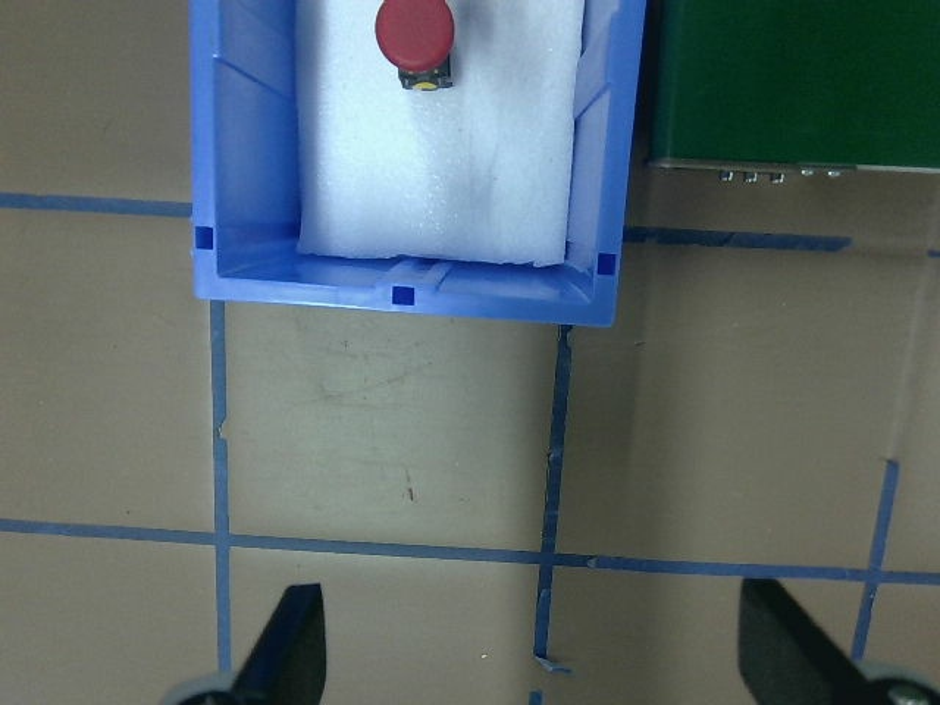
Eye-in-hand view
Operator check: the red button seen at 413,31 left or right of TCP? Confirmed: left.
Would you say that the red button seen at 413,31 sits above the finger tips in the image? Yes.
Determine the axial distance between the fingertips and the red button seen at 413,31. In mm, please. It's 188 millimetres.
